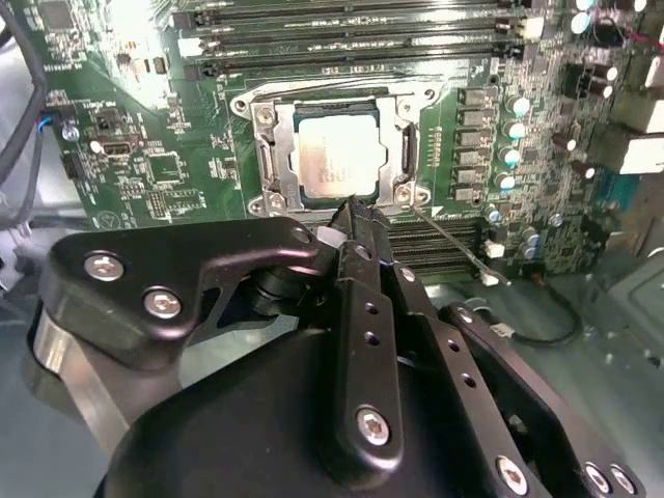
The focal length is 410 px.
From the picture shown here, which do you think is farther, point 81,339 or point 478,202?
point 478,202

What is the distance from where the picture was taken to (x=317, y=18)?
183 millimetres

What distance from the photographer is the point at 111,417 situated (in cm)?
6.2

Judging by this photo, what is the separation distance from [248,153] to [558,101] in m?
0.16

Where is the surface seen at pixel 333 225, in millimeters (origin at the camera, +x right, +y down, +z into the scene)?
(1, -8, 154)

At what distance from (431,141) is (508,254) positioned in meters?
0.09

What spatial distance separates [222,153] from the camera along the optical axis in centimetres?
21.6

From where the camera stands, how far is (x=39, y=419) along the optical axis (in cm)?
19.2

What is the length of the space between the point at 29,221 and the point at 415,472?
271mm

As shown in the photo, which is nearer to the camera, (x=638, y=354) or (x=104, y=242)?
(x=104, y=242)

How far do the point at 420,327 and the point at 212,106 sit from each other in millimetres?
159

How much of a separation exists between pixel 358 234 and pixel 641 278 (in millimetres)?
162

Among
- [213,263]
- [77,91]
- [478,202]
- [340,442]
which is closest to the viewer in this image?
[340,442]

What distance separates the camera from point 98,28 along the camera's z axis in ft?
0.60

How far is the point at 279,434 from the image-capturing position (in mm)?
62

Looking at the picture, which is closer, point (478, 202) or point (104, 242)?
point (104, 242)

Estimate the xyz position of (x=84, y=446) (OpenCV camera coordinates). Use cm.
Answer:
(-10.8, 8.8, 17.9)

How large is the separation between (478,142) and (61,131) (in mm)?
213

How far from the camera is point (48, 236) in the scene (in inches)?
10.02

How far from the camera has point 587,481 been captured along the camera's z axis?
7.4 cm

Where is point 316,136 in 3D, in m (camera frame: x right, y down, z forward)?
(-0.006, -0.055, 0.205)

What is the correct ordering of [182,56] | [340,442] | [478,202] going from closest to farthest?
[340,442] → [182,56] → [478,202]

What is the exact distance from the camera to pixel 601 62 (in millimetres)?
198
